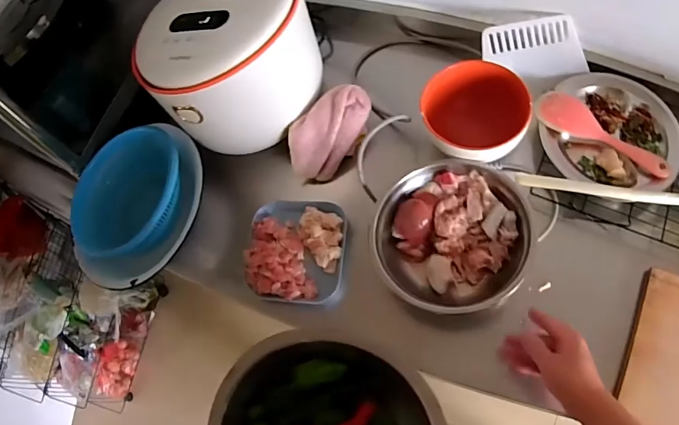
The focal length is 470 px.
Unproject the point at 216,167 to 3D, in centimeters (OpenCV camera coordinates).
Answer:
(-21.2, -7.6, 78.0)

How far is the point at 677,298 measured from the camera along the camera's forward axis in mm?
498

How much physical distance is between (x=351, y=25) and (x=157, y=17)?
393mm

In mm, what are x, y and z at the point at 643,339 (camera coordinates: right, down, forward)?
(388, 165, 501)

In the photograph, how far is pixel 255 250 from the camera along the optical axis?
25.81 inches

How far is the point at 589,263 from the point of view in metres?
0.65

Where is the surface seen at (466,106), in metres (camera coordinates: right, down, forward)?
(0.170, -0.148, 0.620)

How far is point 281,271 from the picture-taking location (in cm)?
63.1

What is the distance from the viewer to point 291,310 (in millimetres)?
648

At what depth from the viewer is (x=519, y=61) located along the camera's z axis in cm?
64.2

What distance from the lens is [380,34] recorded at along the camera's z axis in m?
0.83

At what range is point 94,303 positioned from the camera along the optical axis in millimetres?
1183

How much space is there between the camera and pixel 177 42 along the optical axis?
562 millimetres

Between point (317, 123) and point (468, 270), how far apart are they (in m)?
0.30
